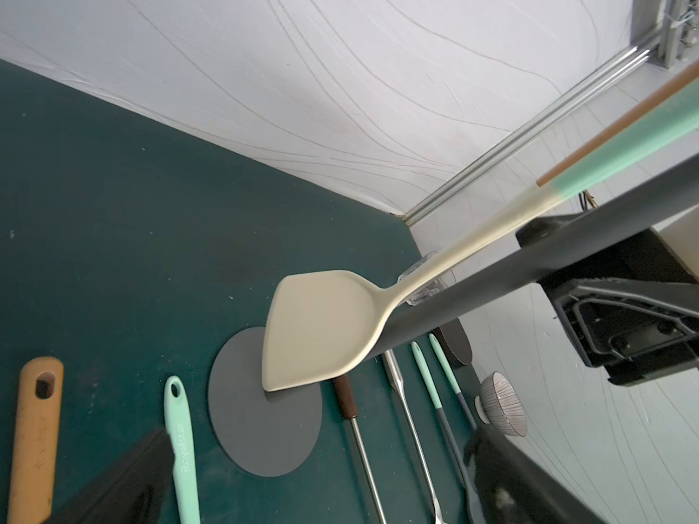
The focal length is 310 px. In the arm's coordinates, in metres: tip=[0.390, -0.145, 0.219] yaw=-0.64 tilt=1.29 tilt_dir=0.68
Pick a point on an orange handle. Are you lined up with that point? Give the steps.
Orange handle: at (41, 381)
Where the gripper would land if it went straight down: (122, 512)
Error right in the image ≈ -0.078 m
Error up in the image ≈ 0.061 m
Image right, in the arm's axes = (cos(yaw), sin(yaw)) = (cos(-0.64), sin(-0.64)) = (0.802, -0.597)
Image up, in the arm's axes = (-sin(yaw), cos(yaw)) = (0.597, 0.802)
Move = error right * image right + error up * image up = -0.078 * (0.802, -0.597) + 0.061 * (0.597, 0.802) = (-0.026, 0.095) m
Target = tip + move = (0.390, -0.145) + (-0.026, 0.095) = (0.364, -0.050) m
Distance to move = sqrt((-0.026)^2 + 0.095^2) = 0.098 m
Lined up (within 0.02 m)? 0.098 >= 0.02, so no
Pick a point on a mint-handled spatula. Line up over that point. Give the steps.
Mint-handled spatula: at (177, 414)
Where the gripper would land if it went straight down: (122, 512)
Error right in the image ≈ 0.015 m
Error up in the image ≈ 0.061 m
Image right, in the arm's axes = (cos(yaw), sin(yaw)) = (cos(-0.64), sin(-0.64)) = (0.802, -0.597)
Image up, in the arm's axes = (-sin(yaw), cos(yaw)) = (0.597, 0.802)
Move = error right * image right + error up * image up = 0.015 * (0.802, -0.597) + 0.061 * (0.597, 0.802) = (0.048, 0.040) m
Target = tip + move = (0.390, -0.145) + (0.048, 0.040) = (0.438, -0.105) m
Distance to move = sqrt(0.048^2 + 0.040^2) = 0.062 m
Lined up to begin with (within 0.02 m)? 0.062 >= 0.02, so no
